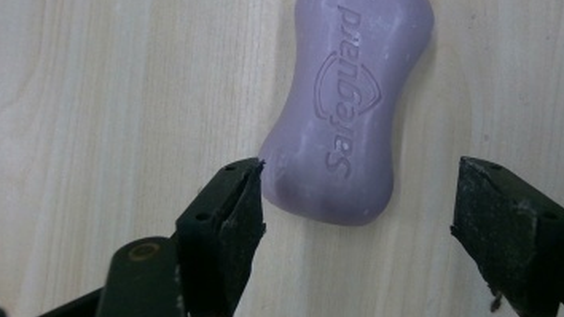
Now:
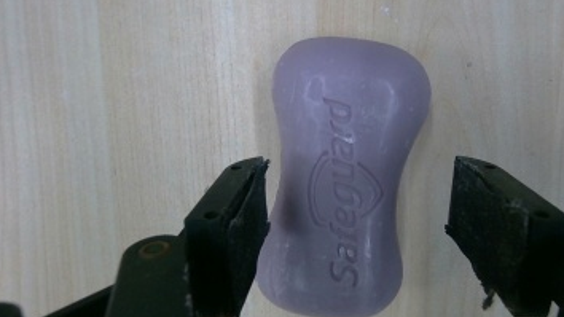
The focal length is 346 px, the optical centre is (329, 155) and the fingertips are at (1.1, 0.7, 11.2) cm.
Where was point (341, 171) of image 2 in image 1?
[346, 70]
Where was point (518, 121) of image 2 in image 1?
[515, 72]
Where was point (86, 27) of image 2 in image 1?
out of view
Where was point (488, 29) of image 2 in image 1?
out of view
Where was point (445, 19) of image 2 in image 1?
out of view
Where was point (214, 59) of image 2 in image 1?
out of view
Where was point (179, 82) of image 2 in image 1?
[215, 6]
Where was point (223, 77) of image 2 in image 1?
[254, 6]
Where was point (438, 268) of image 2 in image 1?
[430, 206]
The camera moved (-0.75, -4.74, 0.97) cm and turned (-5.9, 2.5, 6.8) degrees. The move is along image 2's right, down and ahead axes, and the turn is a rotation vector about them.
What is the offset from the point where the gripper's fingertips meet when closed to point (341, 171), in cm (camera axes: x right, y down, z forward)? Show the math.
Match in image 1: (346, 70)
Lens distortion: small
Corrected for the turn = (346, 70) rotated by (5.9, -2.5, -6.8) degrees = (319, 31)
Parallax in y = 31 - 171 = -140 px
Pixels from centre = 31 - 155 = -124 px
Depth = (focal length * move down - pixels from centre * move ahead) / parallax = (346 * (-4.74) - (-124) * 0.97) / (-140) = (-1640.04 - (-120.28)) / (-140) = -1519.76 / (-140) = 10.9 cm
Right of the camera = (x - centre x) * depth / focal length = (341 - 329) * 10.9 / 346 = 0.4 cm
Down from the camera = (y - centre y) * depth / focal length = (171 - 155) * 10.9 / 346 = 0.5 cm
Offset = (right, down, depth) - fingertips = (0.4, 0.5, 10.9) - (1.1, 0.7, 11.2) = (-0.7, -0.2, -0.3) cm
If I closed now, would that point be between the fingertips? yes
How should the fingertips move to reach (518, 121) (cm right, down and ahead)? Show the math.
Match in image 1: (515, 72)
Lens distortion: small
Corrected for the turn = (515, 72) rotated by (5.9, -2.5, -6.8) degrees = (489, 14)
Parallax in y = 14 - 121 = -107 px
Pixels from centre = 14 - 155 = -141 px
Depth = (focal length * move down - pixels from centre * move ahead) / parallax = (346 * (-4.74) - (-141) * 0.97) / (-107) = (-1640.04 - (-136.77)) / (-107) = -1503.27 / (-107) = 14.0 cm
Right of the camera = (x - centre x) * depth / focal length = (518 - 329) * 14.0 / 346 = 7.6 cm
Down from the camera = (y - centre y) * depth / focal length = (121 - 155) * 14.0 / 346 = -1.4 cm
Offset = (right, down, depth) - fingertips = (7.6, -1.4, 14.0) - (1.1, 0.7, 11.2) = (6.5, -2.1, 2.8) cm
If I closed now, would that point be between the fingertips? no
